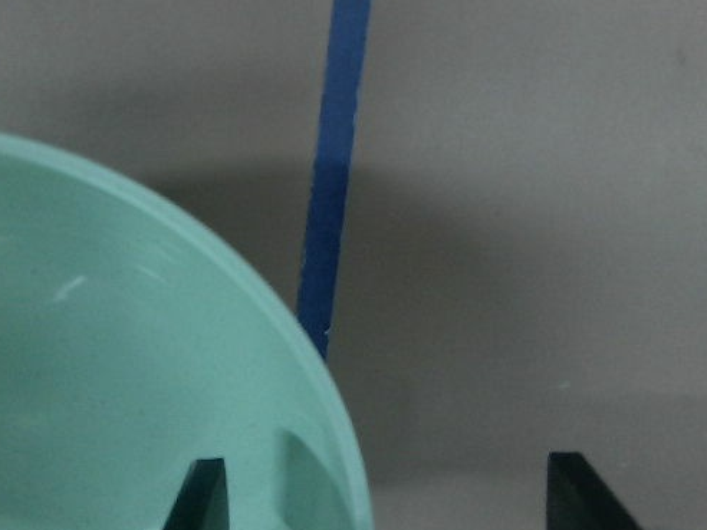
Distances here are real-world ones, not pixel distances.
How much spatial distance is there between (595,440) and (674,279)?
0.05 meters

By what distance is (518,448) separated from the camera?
200 mm

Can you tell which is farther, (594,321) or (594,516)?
(594,321)

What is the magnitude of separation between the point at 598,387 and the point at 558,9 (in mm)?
108

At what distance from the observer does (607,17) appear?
0.18m

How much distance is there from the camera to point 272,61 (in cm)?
17.4

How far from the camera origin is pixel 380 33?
17.6 cm

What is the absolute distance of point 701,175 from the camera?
0.19 m

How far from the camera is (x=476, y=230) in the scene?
0.19 meters

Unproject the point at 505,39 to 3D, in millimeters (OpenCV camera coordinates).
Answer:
(41, -61, 177)

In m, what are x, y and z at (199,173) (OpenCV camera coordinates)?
(-0.042, -0.025, 0.179)

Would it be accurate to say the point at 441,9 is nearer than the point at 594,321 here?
Yes

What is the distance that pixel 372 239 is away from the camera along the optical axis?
0.611 ft

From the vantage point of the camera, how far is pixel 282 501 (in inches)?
7.42

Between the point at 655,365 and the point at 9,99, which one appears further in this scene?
the point at 655,365

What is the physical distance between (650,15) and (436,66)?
6.0 centimetres

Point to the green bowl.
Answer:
(58, 372)
